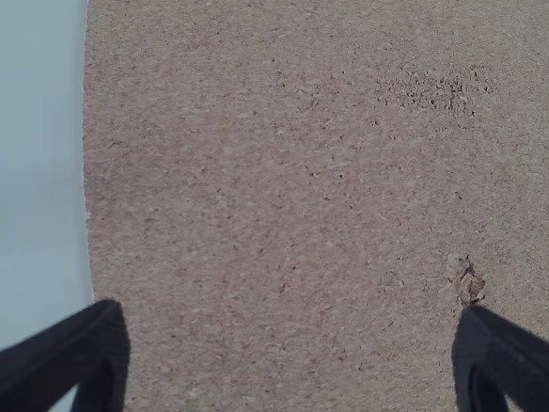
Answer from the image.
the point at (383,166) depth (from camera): 6.6 inches.
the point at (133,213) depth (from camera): 6.2 inches.
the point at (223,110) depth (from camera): 6.6 inches.
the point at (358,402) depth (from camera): 5.9 inches.
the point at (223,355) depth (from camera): 5.9 inches.
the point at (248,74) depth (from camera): 6.8 inches.
